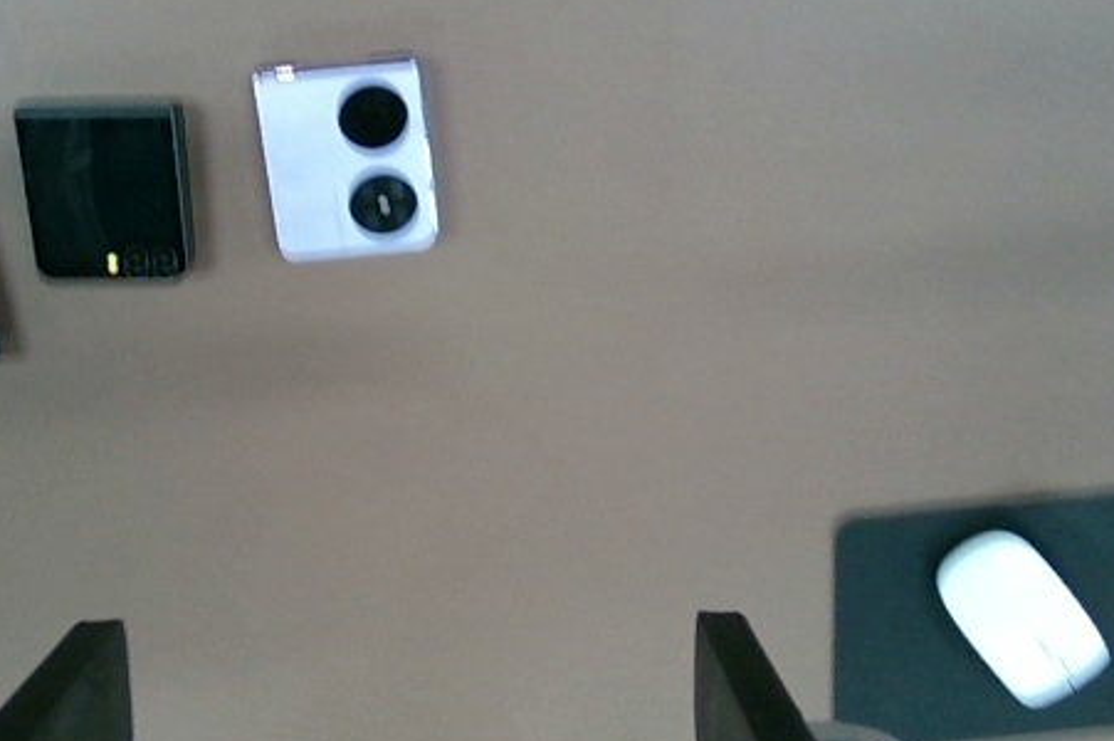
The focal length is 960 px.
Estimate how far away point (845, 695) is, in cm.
54.0
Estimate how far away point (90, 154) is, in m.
0.43
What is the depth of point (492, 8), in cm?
42.9
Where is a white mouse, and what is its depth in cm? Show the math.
Location: (1016, 608)
Edge pixels: (976, 650), (1061, 584)
Size in pixels = √((1061 - 976)² + (650 - 584)²) = 108 px
True size ≈ 5.7 cm
Distance = focal length · true size / size in pixels = 960 · 5.7 / 108 = 50.7 cm
